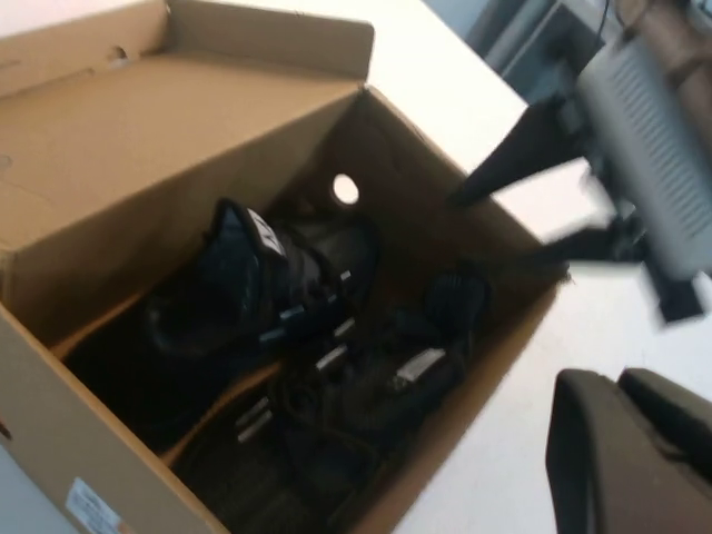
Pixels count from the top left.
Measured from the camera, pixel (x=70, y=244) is 34 cm away.
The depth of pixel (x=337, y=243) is 50 cm.
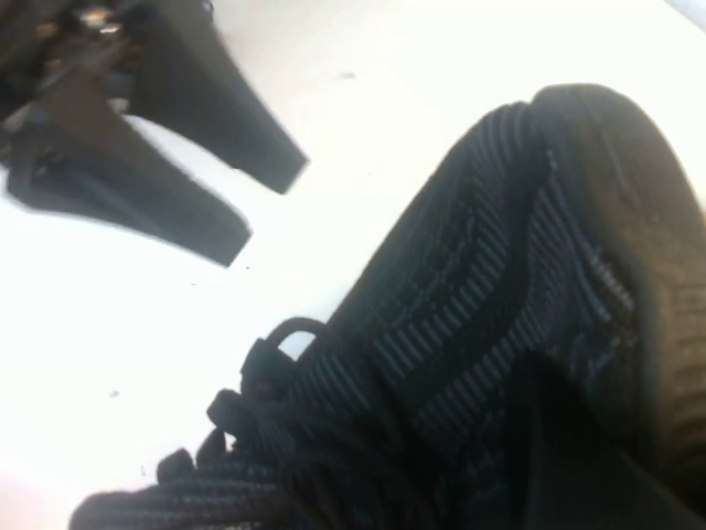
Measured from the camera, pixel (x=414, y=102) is 72 cm away.
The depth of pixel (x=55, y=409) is 55 cm.
